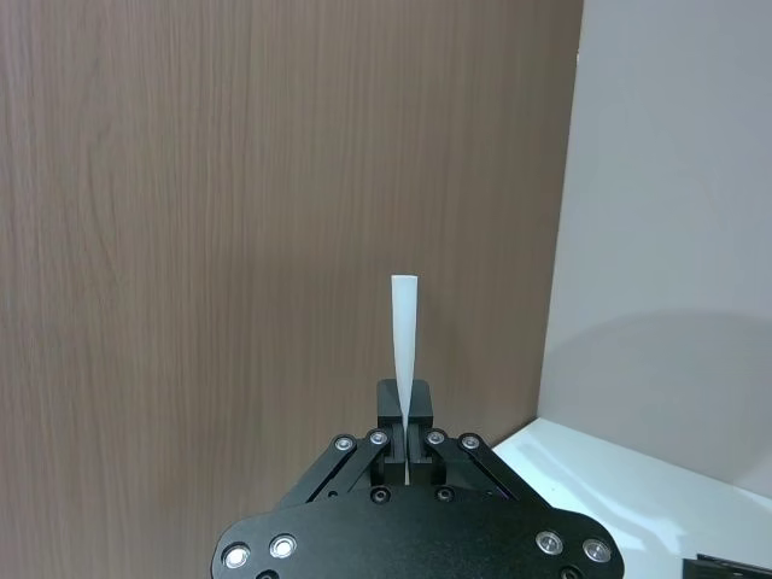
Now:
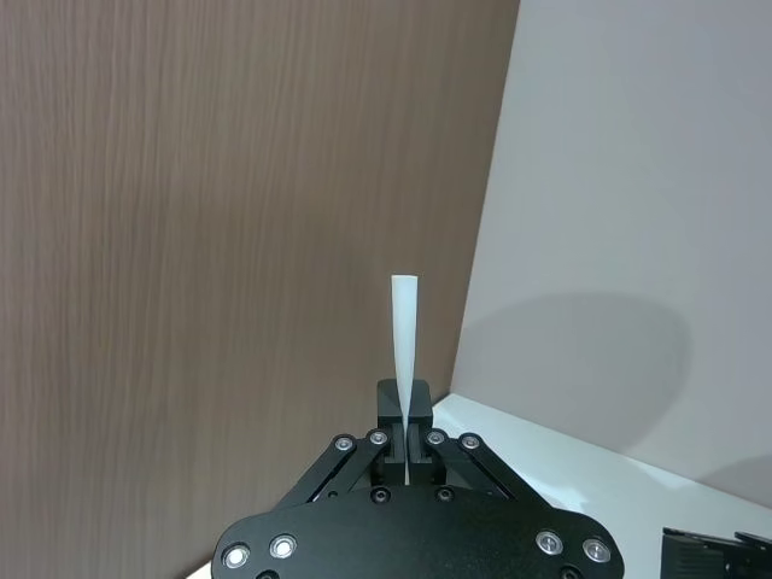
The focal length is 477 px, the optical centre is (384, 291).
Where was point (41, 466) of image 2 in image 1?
[167, 478]
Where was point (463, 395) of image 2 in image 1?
[551, 419]
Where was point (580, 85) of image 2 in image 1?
[649, 102]
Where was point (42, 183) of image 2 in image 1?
[162, 259]
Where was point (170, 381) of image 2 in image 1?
[263, 410]
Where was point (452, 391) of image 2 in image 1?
[540, 415]
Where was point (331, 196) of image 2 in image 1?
[396, 240]
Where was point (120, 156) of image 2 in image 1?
[216, 231]
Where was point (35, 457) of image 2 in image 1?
[162, 471]
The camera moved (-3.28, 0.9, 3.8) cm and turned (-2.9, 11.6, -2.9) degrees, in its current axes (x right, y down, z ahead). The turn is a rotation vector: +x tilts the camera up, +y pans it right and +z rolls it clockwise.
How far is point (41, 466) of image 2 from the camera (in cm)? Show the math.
Same point in image 1: (167, 478)
Lens distortion: small
Corrected for the turn = (167, 478) rotated by (2.9, -11.6, 2.9) degrees = (32, 457)
Shift in x = 32 − 41 = -9 px, too small to triangulate
Depth ≈ 26.5 cm
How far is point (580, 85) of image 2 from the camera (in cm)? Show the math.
Same point in image 1: (649, 102)
Lens distortion: small
Corrected for the turn = (649, 102) rotated by (2.9, -11.6, 2.9) degrees = (547, 102)
Shift in x = 547 − 580 = -33 px
Pixels from centre = 547 − 384 = 163 px
Depth = (focal length × move right − pixels from centre × move ahead) ÷ shift = (477 × (-3.28) − 163 × 3.8) ÷ (-33) = (-1564.56 − 619.4) ÷ (-33) = -2183.96 ÷ (-33) = 66.2 cm
